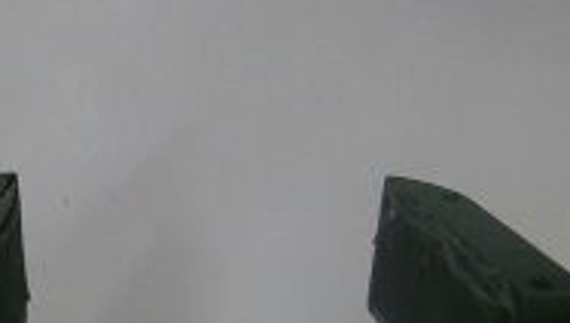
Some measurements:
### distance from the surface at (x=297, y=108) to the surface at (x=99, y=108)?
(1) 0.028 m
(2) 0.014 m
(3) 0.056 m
(3)

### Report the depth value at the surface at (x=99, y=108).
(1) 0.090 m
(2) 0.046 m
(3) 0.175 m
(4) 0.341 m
(3)

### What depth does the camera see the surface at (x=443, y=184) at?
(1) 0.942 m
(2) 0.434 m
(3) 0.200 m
(3)

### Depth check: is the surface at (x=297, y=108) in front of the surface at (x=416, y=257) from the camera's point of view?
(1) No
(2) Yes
(1)

